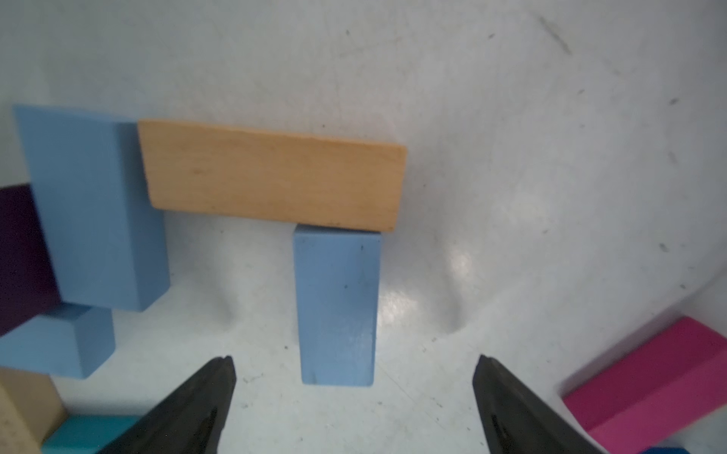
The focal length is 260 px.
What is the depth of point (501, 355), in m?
0.112
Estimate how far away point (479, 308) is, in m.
0.104
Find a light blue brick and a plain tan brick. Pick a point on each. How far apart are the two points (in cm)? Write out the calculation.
Light blue brick: at (336, 302), depth ~ 8.6 cm
Plain tan brick: at (272, 175), depth ~ 7.2 cm
Offset across the image ~ 4.1 cm
Depth offset = 8.6 - 7.2 = 1.4 cm
Total distance = sqrt(offset across the image**2 + depth offset**2) = sqrt(4.1**2 + 1.4**2) = 4.3 cm
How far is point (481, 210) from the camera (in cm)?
9.1
